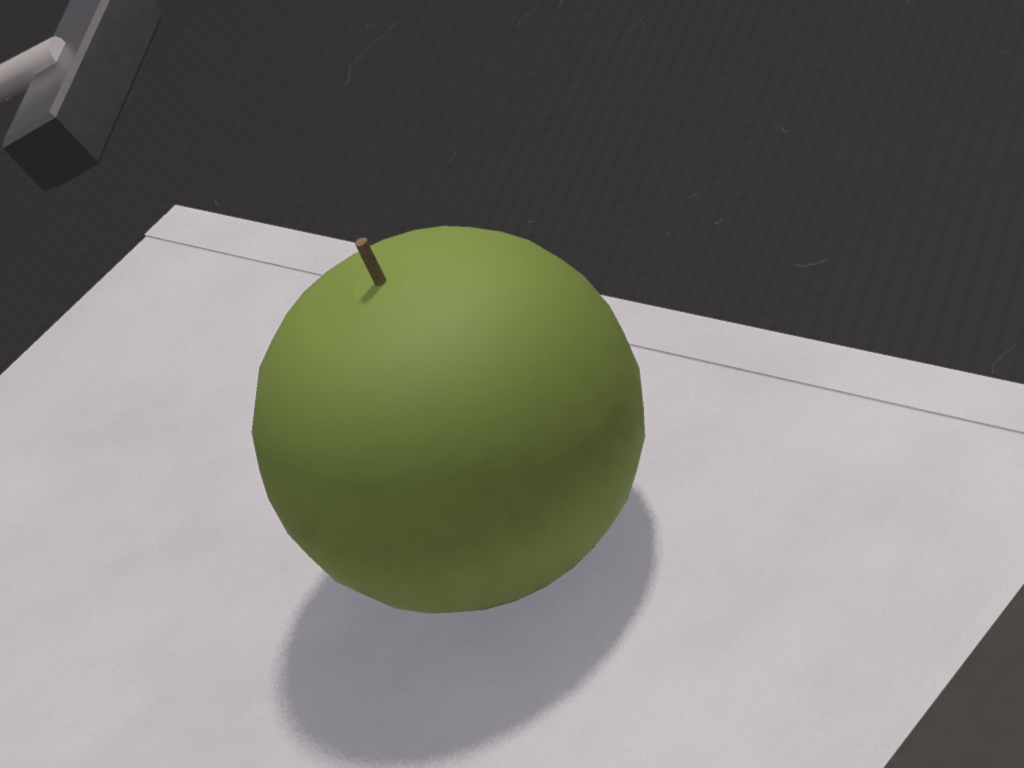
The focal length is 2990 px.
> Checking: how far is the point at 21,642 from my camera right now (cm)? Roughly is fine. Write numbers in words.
Sixty-six centimetres
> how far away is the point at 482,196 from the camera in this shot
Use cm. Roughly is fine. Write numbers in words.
One hundred forty-one centimetres
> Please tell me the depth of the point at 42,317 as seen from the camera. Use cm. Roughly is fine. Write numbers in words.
One hundred forty-seven centimetres
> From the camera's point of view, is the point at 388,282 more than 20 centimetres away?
Yes
